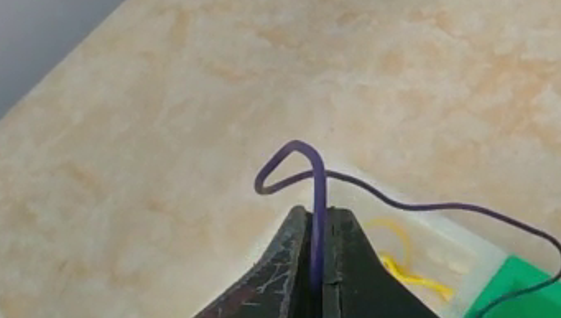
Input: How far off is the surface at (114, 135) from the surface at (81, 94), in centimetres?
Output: Approx. 7.9 centimetres
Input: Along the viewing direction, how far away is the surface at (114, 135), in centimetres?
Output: Approx. 62.6 centimetres
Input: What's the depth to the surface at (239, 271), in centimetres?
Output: Approx. 48.8 centimetres
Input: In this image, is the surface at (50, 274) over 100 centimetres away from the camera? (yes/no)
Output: No
